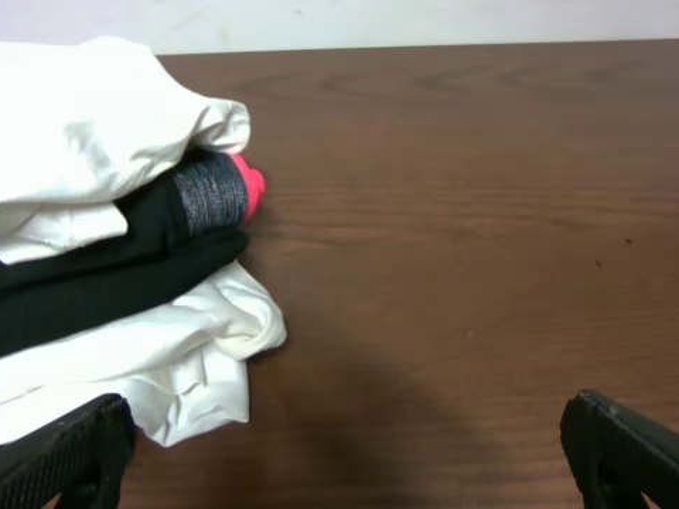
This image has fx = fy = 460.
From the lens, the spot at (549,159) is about 402 mm away.
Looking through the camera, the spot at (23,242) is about 179 mm away.
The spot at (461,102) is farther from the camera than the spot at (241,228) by 138 mm.
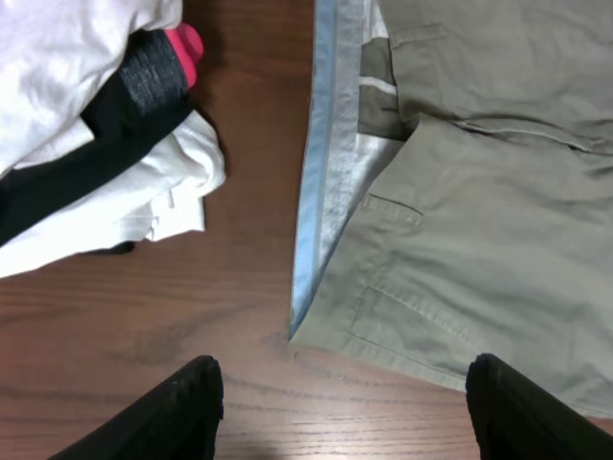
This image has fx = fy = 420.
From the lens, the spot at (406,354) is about 338 mm away.
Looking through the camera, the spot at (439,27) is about 353 mm away.
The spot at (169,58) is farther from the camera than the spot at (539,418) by 218 mm.
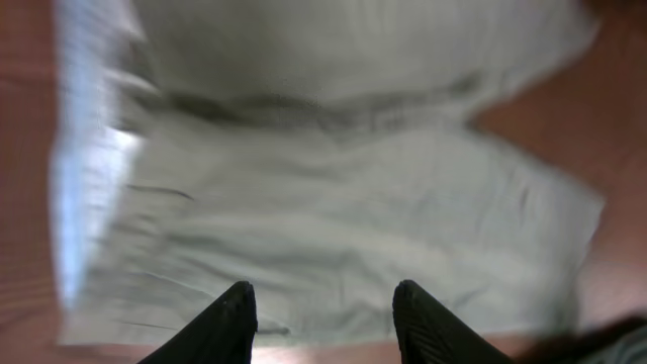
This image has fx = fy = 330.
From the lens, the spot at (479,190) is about 394 mm away.
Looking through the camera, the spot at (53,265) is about 267 mm away.
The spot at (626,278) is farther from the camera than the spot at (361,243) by 112 mm.
